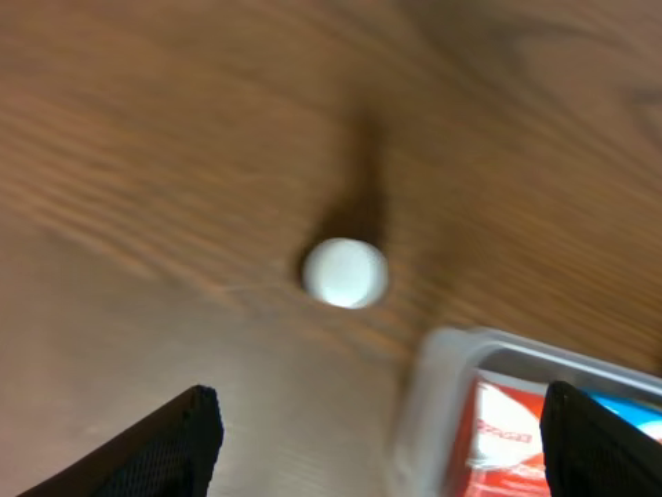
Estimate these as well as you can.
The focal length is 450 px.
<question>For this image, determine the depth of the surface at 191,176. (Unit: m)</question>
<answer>0.303</answer>
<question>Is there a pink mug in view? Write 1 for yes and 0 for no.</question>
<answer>0</answer>
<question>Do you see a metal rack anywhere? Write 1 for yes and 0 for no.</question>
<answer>0</answer>
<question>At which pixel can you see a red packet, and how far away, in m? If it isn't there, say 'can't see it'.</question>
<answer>505,441, 0.265 metres</answer>
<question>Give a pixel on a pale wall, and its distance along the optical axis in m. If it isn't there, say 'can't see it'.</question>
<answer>can't see it</answer>
